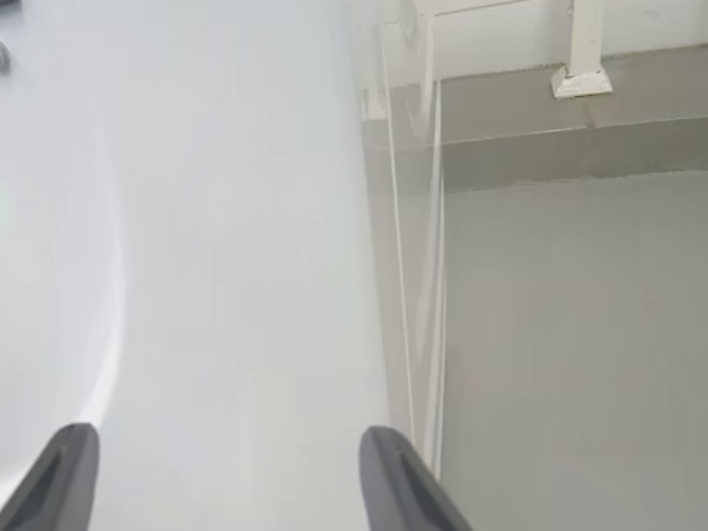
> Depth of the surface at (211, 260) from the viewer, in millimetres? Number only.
191
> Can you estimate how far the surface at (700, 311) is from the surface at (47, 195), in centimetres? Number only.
71.2
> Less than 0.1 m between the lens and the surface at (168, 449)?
no
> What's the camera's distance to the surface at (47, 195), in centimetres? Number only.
20.6
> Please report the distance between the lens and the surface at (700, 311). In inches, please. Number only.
29.9
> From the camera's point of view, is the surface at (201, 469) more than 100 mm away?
yes
